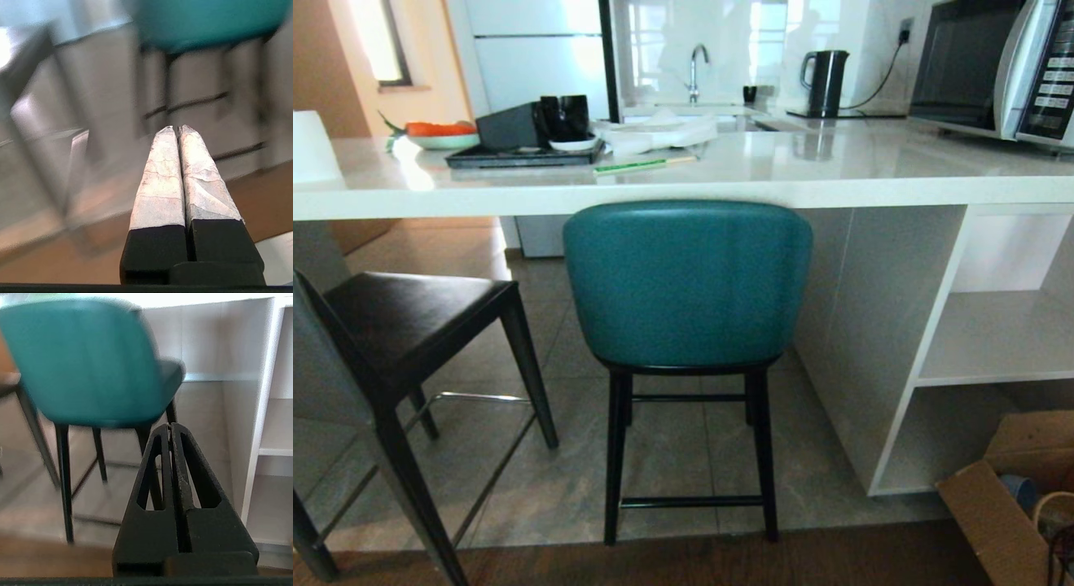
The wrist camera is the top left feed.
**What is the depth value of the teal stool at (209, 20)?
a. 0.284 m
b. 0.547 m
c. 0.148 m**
b. 0.547 m

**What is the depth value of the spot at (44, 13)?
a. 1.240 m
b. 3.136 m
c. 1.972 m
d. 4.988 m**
c. 1.972 m

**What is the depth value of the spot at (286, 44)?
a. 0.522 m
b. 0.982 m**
b. 0.982 m

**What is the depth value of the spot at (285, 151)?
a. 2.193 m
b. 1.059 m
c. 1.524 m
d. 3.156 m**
b. 1.059 m

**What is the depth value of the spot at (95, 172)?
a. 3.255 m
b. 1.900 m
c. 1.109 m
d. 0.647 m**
c. 1.109 m

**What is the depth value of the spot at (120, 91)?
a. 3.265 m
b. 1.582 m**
b. 1.582 m

